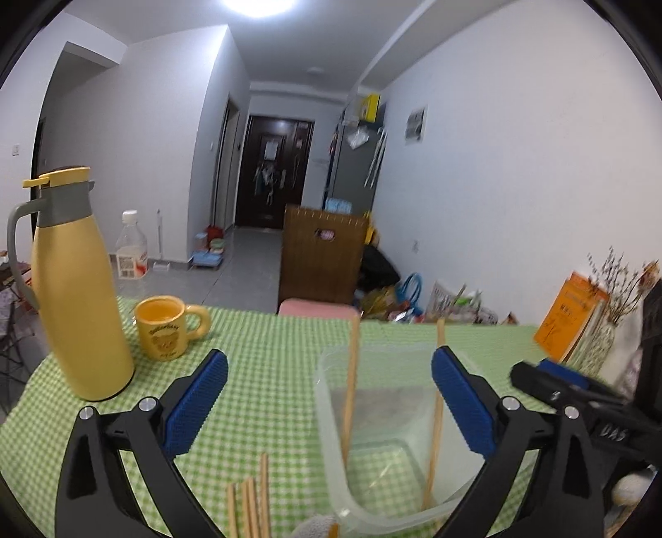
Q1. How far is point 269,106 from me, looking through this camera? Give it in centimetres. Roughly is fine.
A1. 368 centimetres.

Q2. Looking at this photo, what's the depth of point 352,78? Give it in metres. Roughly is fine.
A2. 2.84 metres.

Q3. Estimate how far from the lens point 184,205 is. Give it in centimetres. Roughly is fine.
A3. 215 centimetres.

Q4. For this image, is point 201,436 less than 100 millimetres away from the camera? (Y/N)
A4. N.

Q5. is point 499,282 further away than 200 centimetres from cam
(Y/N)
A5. N.

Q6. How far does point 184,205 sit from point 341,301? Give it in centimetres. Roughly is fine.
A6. 193 centimetres.

